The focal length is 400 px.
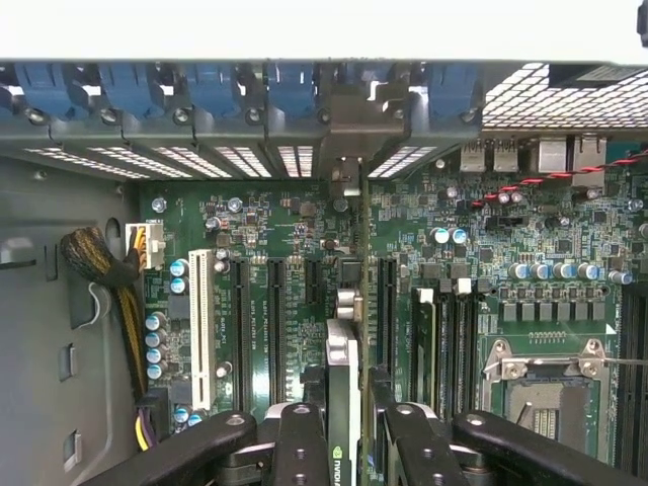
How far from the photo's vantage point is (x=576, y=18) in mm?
73

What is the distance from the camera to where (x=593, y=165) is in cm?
19.7

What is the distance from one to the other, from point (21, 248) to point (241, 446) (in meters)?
0.108

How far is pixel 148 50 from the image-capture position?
71 millimetres

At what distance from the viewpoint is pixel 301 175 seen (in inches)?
8.05

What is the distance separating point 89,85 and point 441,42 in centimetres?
9.1

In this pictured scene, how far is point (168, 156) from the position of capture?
0.474ft

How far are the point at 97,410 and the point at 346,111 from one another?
180 mm

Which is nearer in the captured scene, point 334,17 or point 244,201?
point 334,17

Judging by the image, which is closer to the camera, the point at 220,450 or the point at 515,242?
the point at 220,450

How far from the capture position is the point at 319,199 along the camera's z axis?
8.82 inches

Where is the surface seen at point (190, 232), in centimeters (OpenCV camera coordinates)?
(-7.4, -0.9, 22.3)

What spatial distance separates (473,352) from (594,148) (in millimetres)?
124

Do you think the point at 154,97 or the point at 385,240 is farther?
the point at 385,240

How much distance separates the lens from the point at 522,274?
221 millimetres

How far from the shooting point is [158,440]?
210 mm

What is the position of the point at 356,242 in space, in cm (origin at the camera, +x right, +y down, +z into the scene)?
(1.9, -0.3, 22.5)

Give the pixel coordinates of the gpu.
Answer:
(343, 370)

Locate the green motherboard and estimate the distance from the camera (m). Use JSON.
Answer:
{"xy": [506, 233], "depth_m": 0.227}
